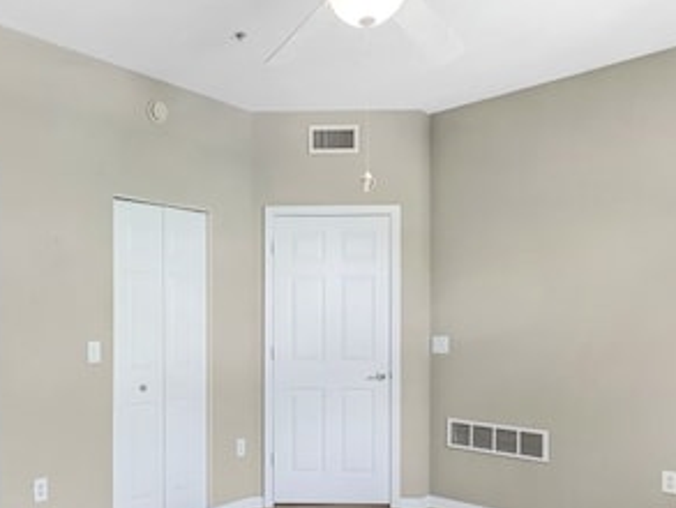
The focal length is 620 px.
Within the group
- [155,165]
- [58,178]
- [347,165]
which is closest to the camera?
[58,178]

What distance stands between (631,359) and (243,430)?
7.93ft

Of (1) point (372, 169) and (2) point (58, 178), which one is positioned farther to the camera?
(1) point (372, 169)

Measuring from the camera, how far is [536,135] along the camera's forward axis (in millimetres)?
4382

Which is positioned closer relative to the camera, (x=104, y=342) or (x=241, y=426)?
(x=104, y=342)

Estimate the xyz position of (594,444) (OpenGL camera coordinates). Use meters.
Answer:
(1.49, -1.16, -3.94)

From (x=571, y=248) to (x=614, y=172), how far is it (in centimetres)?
48

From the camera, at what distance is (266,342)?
4.41 metres

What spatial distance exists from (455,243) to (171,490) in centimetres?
258

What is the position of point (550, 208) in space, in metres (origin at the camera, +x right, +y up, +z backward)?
(1.28, 0.25, -4.29)

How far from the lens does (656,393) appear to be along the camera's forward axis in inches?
150

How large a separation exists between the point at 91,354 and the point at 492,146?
9.75 feet

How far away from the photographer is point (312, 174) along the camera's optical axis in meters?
4.59

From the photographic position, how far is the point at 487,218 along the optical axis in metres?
4.52

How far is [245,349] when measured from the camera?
4324mm

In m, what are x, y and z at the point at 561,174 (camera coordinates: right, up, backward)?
(1.33, 0.46, -4.27)

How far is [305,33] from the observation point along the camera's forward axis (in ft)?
11.0

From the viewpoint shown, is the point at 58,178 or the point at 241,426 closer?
the point at 58,178

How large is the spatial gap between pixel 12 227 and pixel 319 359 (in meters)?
2.32

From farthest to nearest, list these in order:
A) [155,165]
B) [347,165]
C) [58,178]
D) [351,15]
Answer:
[347,165] > [155,165] > [58,178] > [351,15]

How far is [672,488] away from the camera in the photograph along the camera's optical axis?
3.68 meters

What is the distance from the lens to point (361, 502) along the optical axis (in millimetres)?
4364

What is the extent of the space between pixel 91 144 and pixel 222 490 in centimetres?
240
